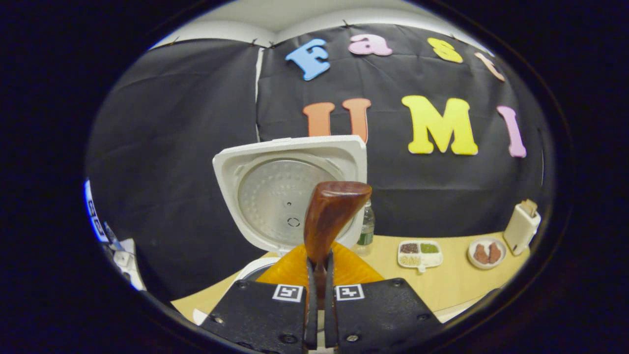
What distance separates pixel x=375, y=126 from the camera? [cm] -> 62.3 centimeters.
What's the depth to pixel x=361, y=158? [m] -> 0.194 meters.
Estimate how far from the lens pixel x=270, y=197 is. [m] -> 0.235 meters.
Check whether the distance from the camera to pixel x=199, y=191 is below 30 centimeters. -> No.
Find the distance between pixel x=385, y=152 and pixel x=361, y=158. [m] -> 0.498 meters.
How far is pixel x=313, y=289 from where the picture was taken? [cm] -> 7.0 centimeters.
